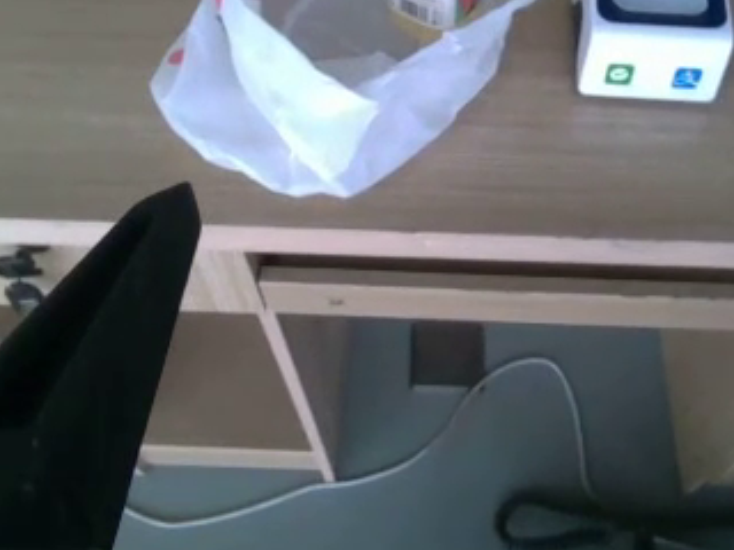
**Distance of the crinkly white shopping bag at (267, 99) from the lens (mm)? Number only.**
428

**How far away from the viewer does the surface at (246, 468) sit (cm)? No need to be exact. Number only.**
111

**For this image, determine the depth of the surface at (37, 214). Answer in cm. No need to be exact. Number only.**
48

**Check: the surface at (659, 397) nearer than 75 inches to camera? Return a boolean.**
true

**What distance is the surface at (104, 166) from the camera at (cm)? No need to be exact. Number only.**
50

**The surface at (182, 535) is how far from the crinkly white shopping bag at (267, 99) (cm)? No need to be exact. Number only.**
82

